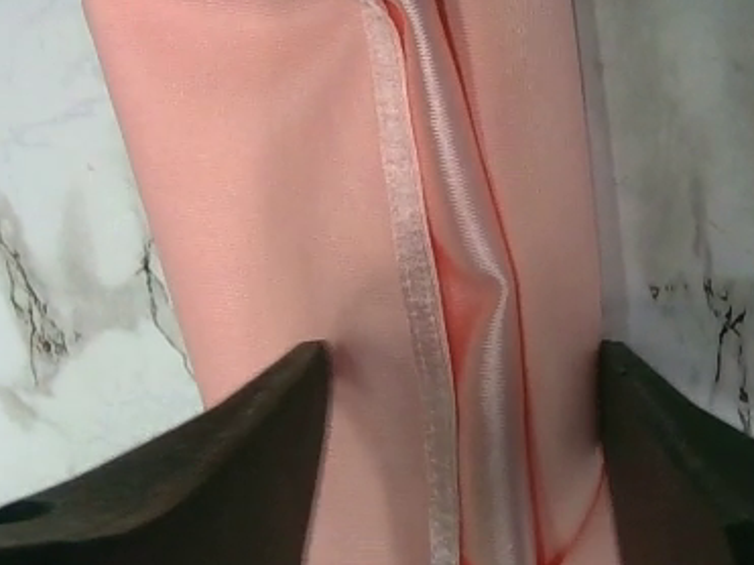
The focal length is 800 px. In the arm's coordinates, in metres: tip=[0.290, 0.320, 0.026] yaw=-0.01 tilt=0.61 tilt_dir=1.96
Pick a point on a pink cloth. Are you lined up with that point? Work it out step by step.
Pink cloth: pixel (358, 161)
Spot straight below the gripper: (460, 361)
Offset right in the image ≈ -0.018 m
Offset up in the image ≈ 0.038 m
Image right, in the arm's axes = (cos(yaw), sin(yaw)) = (cos(-0.01), sin(-0.01)) = (1.000, -0.010)
Image up, in the arm's axes = (-sin(yaw), cos(yaw)) = (0.010, 1.000)
Move = offset right × image right + offset up × image up = -0.018 × (1.000, -0.010) + 0.038 × (0.010, 1.000) = (-0.018, 0.038) m
Goal = tip + move = (0.290, 0.320) + (-0.018, 0.038) = (0.272, 0.358) m
Distance to move = √((-0.018)² + 0.038²) = 0.042 m
Lined up (within 0.02 m)? 0.042 ≥ 0.02, so no
